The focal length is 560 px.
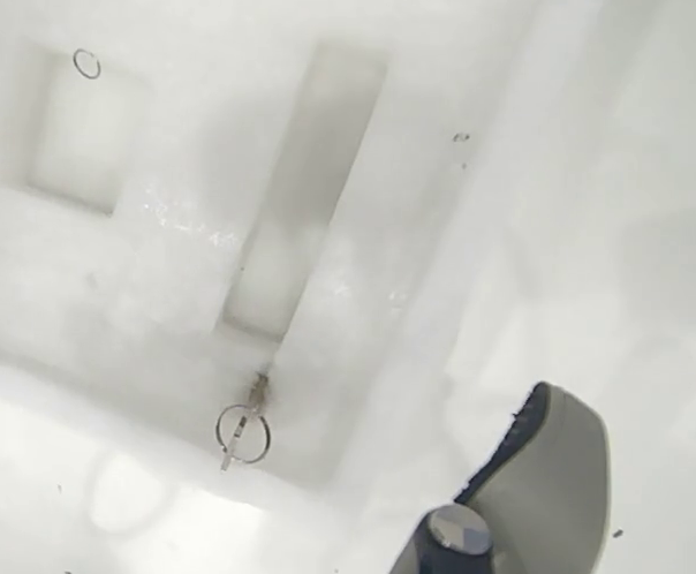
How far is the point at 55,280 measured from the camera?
19.2cm

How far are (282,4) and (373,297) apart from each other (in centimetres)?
9.9

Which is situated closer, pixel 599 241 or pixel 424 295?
pixel 424 295

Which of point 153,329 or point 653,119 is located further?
point 653,119

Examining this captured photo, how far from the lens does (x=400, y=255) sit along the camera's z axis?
19.3cm

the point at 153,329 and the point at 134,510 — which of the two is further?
the point at 134,510

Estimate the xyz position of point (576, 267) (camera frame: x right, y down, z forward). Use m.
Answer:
(0.079, -0.006, 0.225)

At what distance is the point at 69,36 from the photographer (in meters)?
0.186

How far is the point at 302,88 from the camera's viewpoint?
191mm

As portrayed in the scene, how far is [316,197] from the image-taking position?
7.65 inches

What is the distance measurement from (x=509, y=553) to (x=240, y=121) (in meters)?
0.154

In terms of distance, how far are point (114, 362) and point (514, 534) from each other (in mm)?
154

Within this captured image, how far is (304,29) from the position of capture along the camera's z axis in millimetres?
188

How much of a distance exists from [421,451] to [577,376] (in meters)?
0.064

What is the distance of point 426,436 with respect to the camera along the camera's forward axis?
0.230m

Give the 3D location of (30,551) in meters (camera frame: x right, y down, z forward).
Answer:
(-0.158, 0.134, 0.234)

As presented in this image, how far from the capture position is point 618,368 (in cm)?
23.1

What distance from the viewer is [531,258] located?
0.223 metres

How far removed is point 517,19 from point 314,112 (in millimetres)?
63

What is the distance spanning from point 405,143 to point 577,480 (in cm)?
12.3

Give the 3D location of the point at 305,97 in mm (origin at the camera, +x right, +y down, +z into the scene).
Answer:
(-15, -62, 191)
